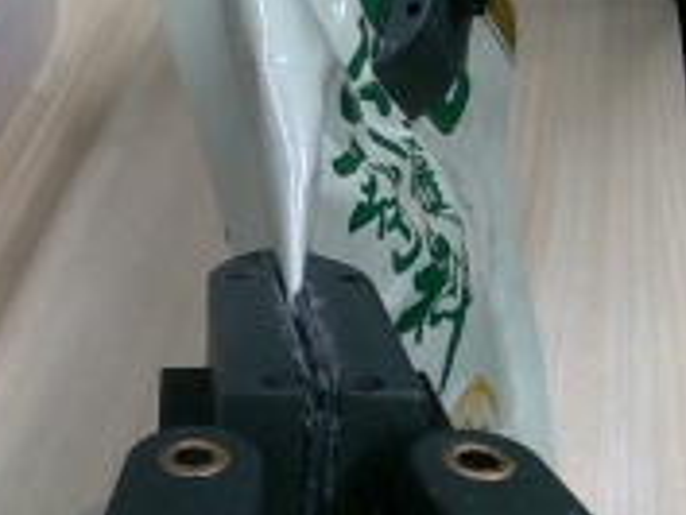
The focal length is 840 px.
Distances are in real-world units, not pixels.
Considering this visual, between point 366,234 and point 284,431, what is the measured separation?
57 millimetres

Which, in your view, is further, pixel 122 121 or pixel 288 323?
pixel 122 121

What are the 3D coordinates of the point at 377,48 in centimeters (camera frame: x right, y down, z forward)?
(0.6, -3.8, 15.5)

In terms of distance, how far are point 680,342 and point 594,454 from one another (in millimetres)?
50

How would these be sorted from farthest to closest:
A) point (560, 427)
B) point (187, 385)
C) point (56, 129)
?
point (56, 129) > point (560, 427) > point (187, 385)

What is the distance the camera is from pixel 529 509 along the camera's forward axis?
6.8 cm

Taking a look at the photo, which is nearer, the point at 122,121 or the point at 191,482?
the point at 191,482

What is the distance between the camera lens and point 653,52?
345 mm

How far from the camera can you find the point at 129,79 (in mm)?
279

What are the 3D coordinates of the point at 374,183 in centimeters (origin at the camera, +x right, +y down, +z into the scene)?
(0.4, -1.1, 13.3)

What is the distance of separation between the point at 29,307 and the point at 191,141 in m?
0.080

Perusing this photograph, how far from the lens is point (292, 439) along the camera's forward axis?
78mm

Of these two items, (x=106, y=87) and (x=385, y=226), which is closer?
(x=385, y=226)

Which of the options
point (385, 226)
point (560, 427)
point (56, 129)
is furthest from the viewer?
point (56, 129)

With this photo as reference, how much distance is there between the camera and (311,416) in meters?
0.079

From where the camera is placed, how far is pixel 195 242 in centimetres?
24.2

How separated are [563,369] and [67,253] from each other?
5.56 inches

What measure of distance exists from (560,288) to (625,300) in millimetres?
20

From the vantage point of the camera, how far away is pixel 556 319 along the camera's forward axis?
0.827 ft

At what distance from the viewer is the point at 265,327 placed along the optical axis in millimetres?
88

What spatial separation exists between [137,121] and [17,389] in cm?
10.2

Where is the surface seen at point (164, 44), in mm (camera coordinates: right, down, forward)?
(-64, -76, 293)

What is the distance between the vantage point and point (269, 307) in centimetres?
9.2
